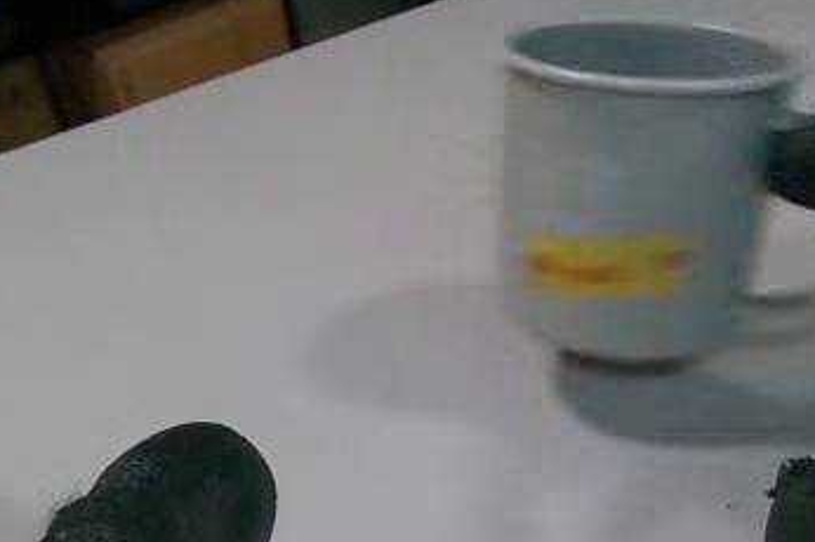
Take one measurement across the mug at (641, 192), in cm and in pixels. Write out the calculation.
Actual size: about 7.1 cm
Endpoints: (505, 192), (764, 192)
Size in pixels = 764 - 505 = 259 px
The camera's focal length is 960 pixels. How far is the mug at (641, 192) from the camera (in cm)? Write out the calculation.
Distance from the camera = focal length * actual size / size in pixels = 960 * 7.1 / 259 = 26.3 cm
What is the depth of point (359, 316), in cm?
36.1
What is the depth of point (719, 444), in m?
0.28
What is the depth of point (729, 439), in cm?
28.0
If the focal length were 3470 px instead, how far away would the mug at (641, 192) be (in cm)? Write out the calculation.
Distance from the camera = focal length * actual size / size in pixels = 3470 * 7.1 / 259 = 95.1 cm
